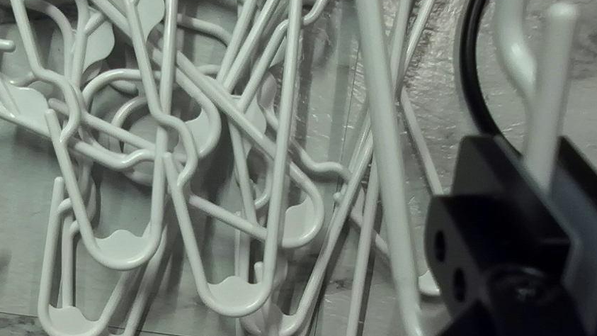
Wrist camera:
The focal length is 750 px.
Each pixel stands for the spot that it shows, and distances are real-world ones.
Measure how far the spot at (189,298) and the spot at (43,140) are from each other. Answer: Looks like 115 millimetres.
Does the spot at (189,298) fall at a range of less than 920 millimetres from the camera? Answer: Yes.
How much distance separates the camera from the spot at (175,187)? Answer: Estimated at 390 millimetres.
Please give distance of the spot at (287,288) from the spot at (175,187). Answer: I'd say 85 millimetres.
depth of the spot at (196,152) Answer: Maybe 391 millimetres.
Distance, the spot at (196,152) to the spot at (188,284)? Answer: Just about 72 millimetres.
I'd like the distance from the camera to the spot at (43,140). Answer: It's about 382 millimetres away.
